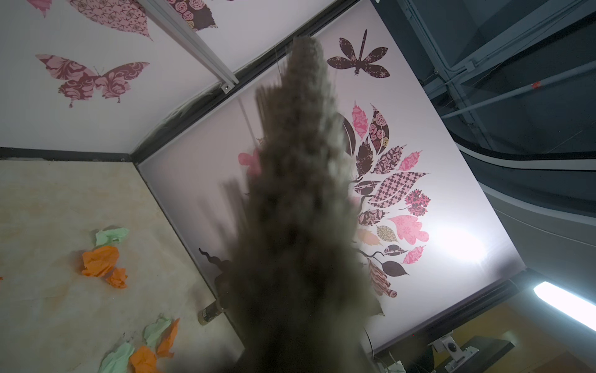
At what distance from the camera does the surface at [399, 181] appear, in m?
Roughly 0.705 meters.

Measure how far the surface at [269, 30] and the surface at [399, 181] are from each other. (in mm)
Roughly 605 millimeters.

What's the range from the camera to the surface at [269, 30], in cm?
Roughly 62.2 centimeters.

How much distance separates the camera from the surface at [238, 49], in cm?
Roughly 61.5 centimeters.

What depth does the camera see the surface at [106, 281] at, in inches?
Roughly 17.5 inches.

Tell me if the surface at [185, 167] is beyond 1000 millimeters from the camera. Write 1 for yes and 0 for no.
0

